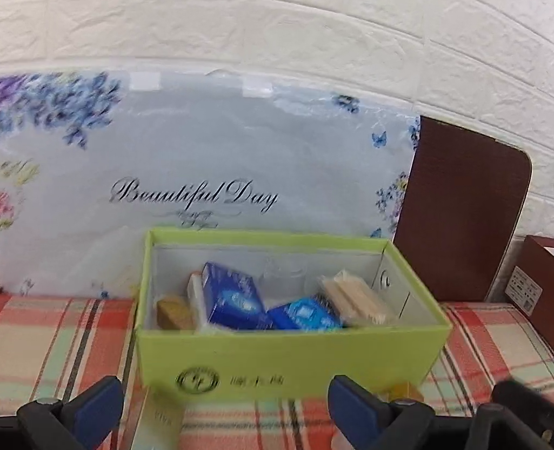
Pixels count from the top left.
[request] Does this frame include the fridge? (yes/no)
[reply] No
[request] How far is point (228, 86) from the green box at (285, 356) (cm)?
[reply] 25.5 centimeters
